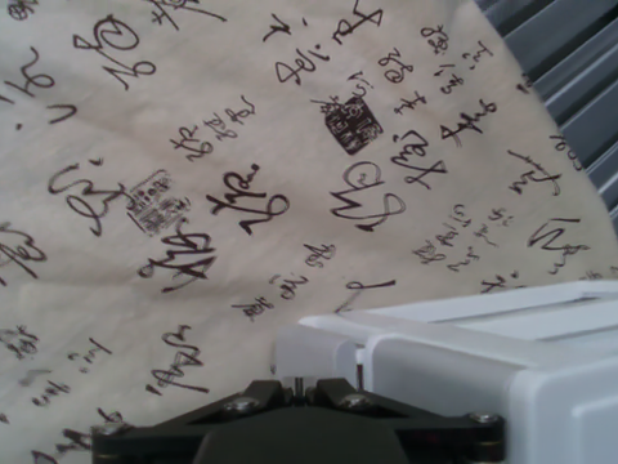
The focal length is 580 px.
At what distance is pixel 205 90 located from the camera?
1.096ft

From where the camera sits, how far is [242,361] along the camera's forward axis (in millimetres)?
332

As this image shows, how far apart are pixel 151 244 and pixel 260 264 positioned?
6.3cm

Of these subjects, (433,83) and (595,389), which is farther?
(433,83)

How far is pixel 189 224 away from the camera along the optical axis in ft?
1.067

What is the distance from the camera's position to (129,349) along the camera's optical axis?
311 millimetres

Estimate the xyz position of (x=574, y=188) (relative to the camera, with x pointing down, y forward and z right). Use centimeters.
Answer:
(-3.0, 40.3, 18.4)

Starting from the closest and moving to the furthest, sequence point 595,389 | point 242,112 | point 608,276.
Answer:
point 595,389 < point 242,112 < point 608,276

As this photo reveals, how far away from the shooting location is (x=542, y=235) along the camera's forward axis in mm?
404

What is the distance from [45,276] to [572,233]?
338 millimetres

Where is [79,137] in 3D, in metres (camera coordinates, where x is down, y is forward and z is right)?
(-0.050, 0.308, -0.122)

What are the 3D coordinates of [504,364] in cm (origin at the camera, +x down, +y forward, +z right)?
(4.1, 18.0, 6.0)

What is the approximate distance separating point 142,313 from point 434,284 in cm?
18.2

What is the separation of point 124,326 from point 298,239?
0.109 m

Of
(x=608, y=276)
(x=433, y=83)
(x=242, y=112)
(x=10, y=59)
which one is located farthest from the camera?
(x=608, y=276)

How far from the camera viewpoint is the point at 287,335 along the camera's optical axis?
0.325 metres

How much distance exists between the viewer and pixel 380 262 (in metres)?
0.364

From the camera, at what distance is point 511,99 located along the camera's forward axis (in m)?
0.395

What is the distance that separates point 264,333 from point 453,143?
0.178 metres

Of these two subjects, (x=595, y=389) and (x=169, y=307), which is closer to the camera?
(x=595, y=389)

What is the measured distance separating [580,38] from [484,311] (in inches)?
9.02

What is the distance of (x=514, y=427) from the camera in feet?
0.544

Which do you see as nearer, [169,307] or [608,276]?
[169,307]
